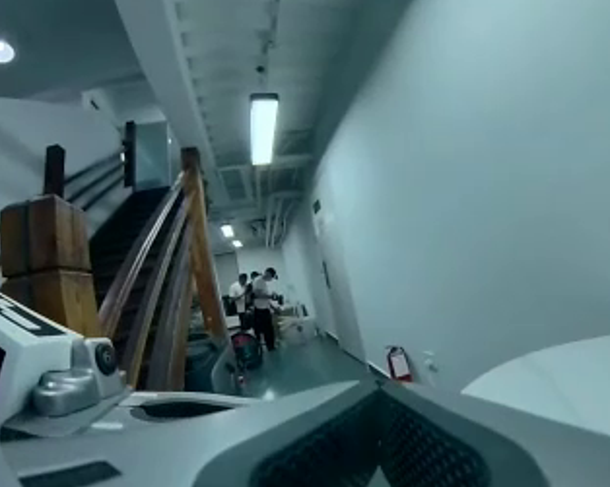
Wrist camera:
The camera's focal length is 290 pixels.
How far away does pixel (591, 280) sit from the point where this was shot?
20.5 in.
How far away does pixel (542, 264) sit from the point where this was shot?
26.7 in.
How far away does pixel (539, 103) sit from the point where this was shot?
23.3 in.
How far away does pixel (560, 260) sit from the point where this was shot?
24.2 in.
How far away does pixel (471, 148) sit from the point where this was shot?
35.8 in.
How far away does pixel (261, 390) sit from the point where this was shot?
110.6 in.
